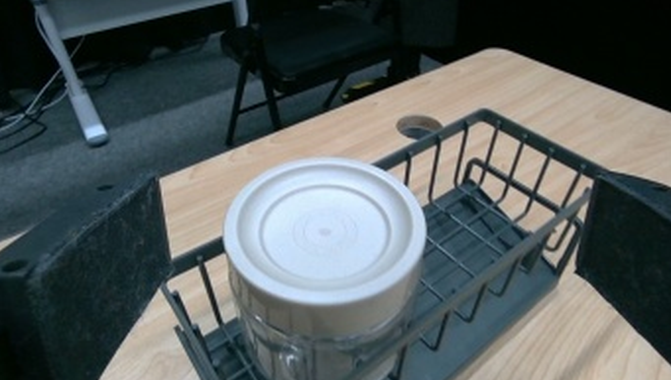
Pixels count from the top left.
How much more distant than the surface at (x=569, y=144) is the surface at (x=162, y=168)? I need it in centimetres. A rough figure will do.
95
between the surface at (x=241, y=186) and the surface at (x=376, y=188) which is further from camera
surface at (x=241, y=186)
Checking: how far is the surface at (x=124, y=34) from the surface at (x=569, y=144)? I need it in centimetres. A rough figure will do.
201
What depth does the camera see the surface at (x=124, y=34) at? I need it in centimetres. A rough figure will do.
191
From where the camera sits, does the surface at (x=406, y=56) lie nearer than the surface at (x=154, y=38)?
yes
